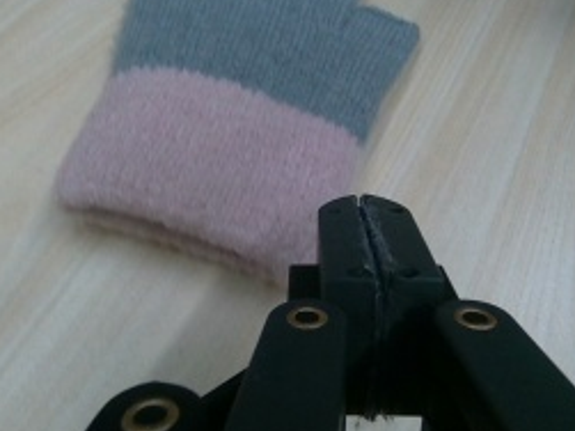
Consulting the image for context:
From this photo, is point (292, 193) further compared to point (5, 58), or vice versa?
point (5, 58)

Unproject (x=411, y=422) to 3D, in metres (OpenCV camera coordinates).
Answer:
(0.033, 0.055, 0.132)

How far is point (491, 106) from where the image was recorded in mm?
180

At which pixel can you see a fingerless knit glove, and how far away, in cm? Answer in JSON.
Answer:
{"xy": [232, 104], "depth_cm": 16.3}

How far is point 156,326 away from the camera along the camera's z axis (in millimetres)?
142

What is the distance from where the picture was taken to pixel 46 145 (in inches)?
6.45

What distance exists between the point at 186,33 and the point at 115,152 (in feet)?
0.180

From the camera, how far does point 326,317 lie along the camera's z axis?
7.1 centimetres

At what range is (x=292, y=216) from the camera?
5.83 inches

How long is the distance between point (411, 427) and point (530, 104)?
125mm

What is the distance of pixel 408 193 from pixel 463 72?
0.060 metres

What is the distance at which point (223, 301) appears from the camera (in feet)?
0.477

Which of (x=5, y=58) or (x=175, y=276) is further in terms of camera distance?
(x=5, y=58)

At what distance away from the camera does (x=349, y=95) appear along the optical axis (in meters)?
0.167

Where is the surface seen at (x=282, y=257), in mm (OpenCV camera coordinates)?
(-1, 12, 144)

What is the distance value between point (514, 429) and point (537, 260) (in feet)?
0.391

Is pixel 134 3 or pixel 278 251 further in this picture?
pixel 134 3

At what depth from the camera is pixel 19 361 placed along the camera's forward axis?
0.446ft
